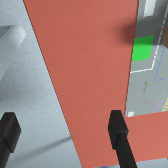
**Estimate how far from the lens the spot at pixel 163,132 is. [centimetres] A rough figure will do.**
46 cm

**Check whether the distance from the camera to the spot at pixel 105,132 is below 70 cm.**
Yes

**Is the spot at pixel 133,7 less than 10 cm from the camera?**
No

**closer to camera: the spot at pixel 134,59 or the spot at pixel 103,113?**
The spot at pixel 134,59

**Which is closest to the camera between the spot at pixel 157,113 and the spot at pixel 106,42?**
The spot at pixel 106,42

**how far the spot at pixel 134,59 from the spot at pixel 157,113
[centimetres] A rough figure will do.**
21 cm

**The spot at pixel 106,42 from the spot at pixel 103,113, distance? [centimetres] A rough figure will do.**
20 cm

